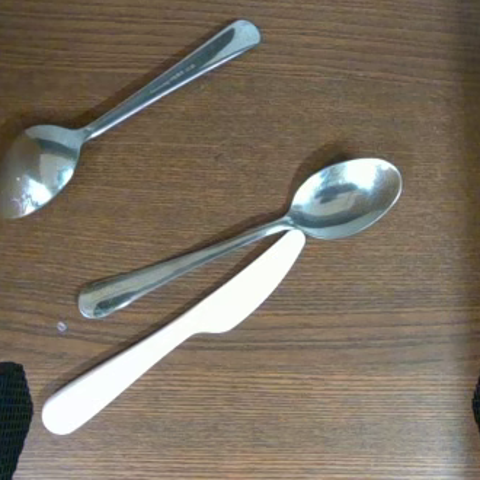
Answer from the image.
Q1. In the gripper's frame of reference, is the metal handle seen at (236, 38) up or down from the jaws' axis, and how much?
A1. Offset is 45 mm up.

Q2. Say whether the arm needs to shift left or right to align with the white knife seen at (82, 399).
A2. Left!

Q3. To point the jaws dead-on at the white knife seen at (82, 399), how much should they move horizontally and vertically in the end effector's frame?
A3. To center the white knife seen at (82, 399) on the tool axis, the gripper moves 95 mm left and 130 mm down.

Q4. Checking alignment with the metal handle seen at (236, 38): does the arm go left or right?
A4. For the metal handle seen at (236, 38), it's left.

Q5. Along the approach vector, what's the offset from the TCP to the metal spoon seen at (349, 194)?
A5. 184 mm along the approach axis.

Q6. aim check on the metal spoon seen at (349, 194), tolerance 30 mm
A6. no

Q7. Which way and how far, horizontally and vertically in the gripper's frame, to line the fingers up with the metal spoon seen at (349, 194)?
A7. It's 55 mm right and 36 mm down in the gripper's frame.

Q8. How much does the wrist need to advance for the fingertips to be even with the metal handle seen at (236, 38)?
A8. That'd be 235 mm.

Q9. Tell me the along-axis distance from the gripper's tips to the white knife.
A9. Estimated 118 mm.

